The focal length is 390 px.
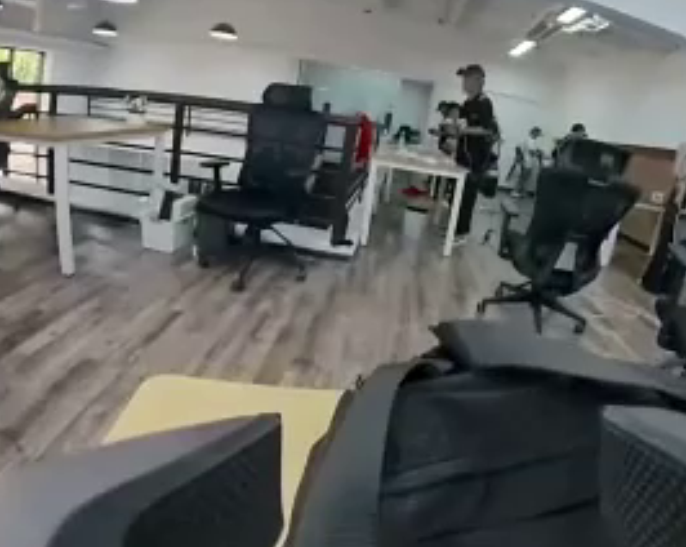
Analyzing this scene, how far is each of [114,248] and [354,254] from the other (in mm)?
1728

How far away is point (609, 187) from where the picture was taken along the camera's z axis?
1.557 meters

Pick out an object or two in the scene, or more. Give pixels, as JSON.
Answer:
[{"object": "backpack", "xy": [499, 491]}]

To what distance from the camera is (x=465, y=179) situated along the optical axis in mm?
3213

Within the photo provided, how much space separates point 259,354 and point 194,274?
0.930 metres

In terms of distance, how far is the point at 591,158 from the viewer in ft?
4.954

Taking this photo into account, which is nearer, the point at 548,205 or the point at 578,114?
the point at 548,205

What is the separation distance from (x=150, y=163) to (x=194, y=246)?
2.905ft

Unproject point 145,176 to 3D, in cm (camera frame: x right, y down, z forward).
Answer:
(-162.6, -74.2, 310.8)

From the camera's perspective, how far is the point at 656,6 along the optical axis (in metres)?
1.909

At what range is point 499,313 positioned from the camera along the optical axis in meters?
2.356

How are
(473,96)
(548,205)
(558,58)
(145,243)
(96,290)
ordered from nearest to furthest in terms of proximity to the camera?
1. (548,205)
2. (96,290)
3. (145,243)
4. (473,96)
5. (558,58)

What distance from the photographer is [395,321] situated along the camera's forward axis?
2.186m

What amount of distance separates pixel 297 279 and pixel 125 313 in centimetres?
103.0

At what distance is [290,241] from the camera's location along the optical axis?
278.9 cm

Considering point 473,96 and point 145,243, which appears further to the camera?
point 473,96

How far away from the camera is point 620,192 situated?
156.1 cm

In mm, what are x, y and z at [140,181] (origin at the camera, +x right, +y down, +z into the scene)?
(-1678, -705, 3129)
